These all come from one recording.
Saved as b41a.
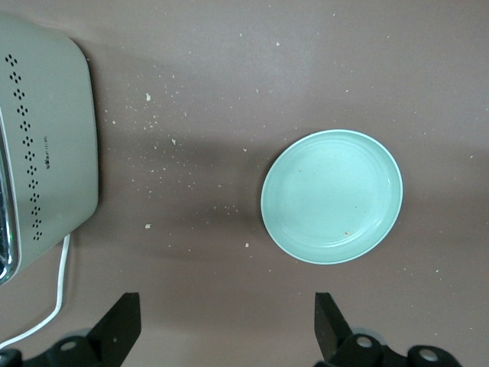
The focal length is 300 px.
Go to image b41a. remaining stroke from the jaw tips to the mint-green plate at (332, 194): 26.9 centimeters.
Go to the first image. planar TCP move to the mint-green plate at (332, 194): Right: 13.4 centimeters, up: 2.7 centimeters.
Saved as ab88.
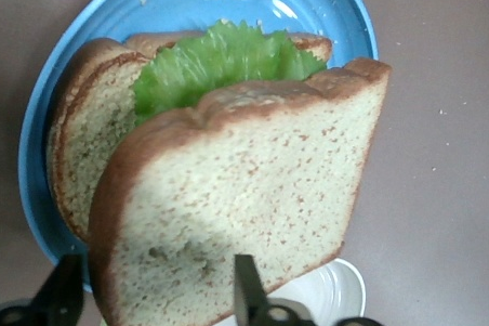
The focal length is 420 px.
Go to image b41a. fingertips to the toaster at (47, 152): Left: 18.4 centimeters, up: 8.5 centimeters, forward: 12.8 centimeters.
